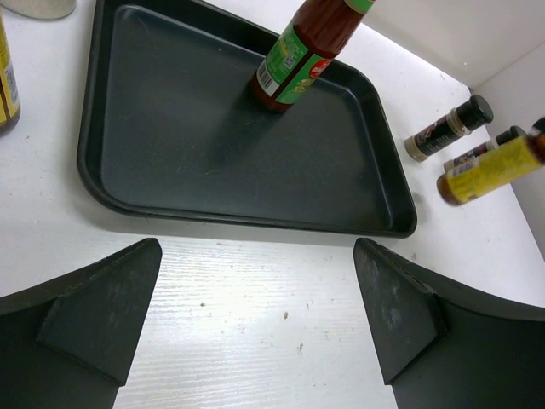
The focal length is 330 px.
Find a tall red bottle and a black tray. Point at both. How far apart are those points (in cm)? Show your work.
Tall red bottle: pixel (322, 25), depth ≈ 27.3 cm
Black tray: pixel (179, 142), depth ≈ 27.9 cm
Offset in the image plane ≈ 15.3 cm
Depth offset = 27.9 − 27.3 = 0.6 cm
Total distance = √(offset in the image plane² + depth offset²) = √(15.3² + 0.6²) = 15.3 cm
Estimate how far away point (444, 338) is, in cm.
7.3
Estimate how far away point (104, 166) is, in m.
0.237
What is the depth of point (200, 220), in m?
0.240
